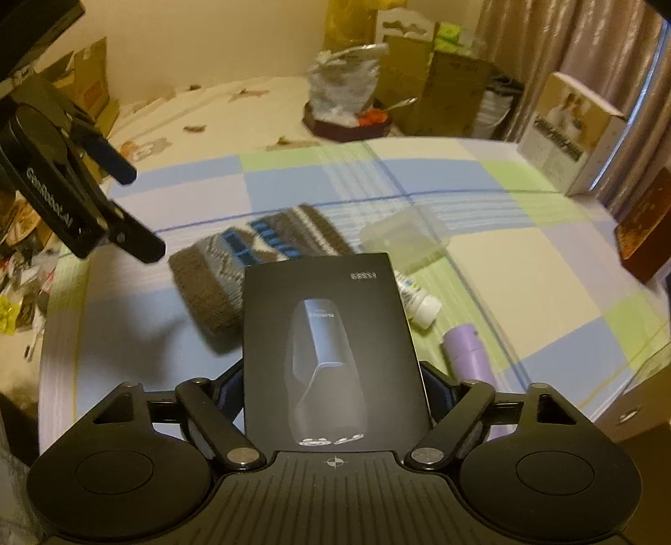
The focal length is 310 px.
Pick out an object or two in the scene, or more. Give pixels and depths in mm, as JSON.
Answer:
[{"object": "purple tube", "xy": [466, 356], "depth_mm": 207}, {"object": "black box", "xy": [331, 356], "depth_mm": 117}]

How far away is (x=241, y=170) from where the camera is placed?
334 millimetres

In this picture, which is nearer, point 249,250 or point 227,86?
point 249,250

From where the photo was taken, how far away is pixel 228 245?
8.77 inches

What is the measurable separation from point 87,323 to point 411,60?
1.169m

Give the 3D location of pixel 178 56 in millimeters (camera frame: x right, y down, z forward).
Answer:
(-755, -1135, 1066)

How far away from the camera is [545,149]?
0.418m

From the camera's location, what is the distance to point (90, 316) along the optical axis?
0.668ft

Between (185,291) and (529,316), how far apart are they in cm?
29.7

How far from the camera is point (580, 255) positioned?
0.331m

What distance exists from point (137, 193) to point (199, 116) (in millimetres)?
988

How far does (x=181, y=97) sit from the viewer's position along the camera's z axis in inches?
45.84

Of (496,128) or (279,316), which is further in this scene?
(496,128)

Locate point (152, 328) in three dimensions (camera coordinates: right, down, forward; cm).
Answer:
(-13.7, 2.8, 20.7)

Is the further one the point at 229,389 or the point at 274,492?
the point at 229,389

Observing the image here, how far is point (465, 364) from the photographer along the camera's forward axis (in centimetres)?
20.6

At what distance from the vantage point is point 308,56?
4.223 feet

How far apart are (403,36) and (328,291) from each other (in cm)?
146.9
